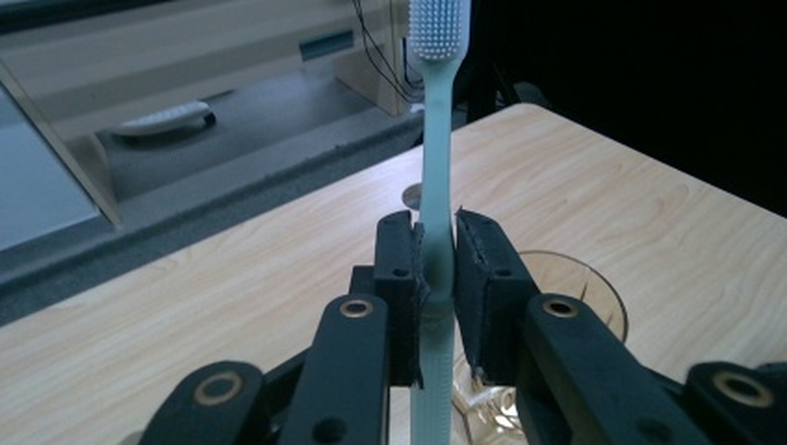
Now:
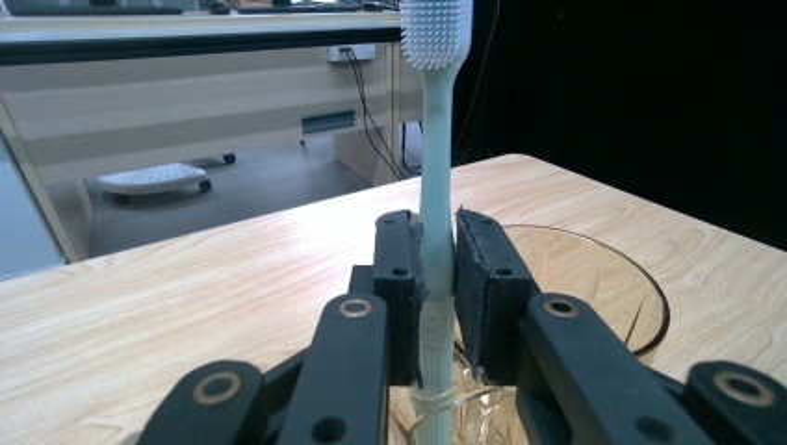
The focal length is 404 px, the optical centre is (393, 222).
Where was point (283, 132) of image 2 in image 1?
[282, 61]
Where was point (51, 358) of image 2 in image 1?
[178, 345]
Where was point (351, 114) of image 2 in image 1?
[349, 34]
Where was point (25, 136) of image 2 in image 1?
[32, 94]
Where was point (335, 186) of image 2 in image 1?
[338, 109]
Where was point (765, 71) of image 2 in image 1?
out of view
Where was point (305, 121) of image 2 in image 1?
[303, 47]
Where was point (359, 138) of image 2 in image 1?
[358, 57]
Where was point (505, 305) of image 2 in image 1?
on the gripper
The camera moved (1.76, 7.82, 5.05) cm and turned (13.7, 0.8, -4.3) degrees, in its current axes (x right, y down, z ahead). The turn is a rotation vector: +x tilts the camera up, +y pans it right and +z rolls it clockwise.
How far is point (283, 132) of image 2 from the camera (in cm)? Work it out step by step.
Match in image 1: (282, 61)
Lens distortion: small
Without the rotation = (282, 61) rotated by (-13.7, -0.8, 4.3) degrees = (291, 157)
Disparity in y = 157 - 132 = 25 px
Pixels from centre = 157 - 222 = -65 px
Depth = (focal length · move down - pixels from centre · move ahead) / disparity = (404 · 7.82 - (-65) · 5.05) / 25 = (3159.28 - (-328.25)) / 25 = 3487.53 / 25 = 139.5 cm
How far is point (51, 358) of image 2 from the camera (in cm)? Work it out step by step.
Match in image 1: (178, 345)
Lens distortion: small
Without the rotation = (178, 345) rotated by (-13.7, -0.8, 4.3) degrees = (134, 443)
Disparity in y = 443 - 358 = 85 px
Pixels from centre = 443 - 222 = 221 px
Depth = (focal length · move down - pixels from centre · move ahead) / disparity = (404 · 7.82 - 221 · 5.05) / 85 = (3159.28 - 1116.05) / 85 = 2043.23 / 85 = 24.0 cm
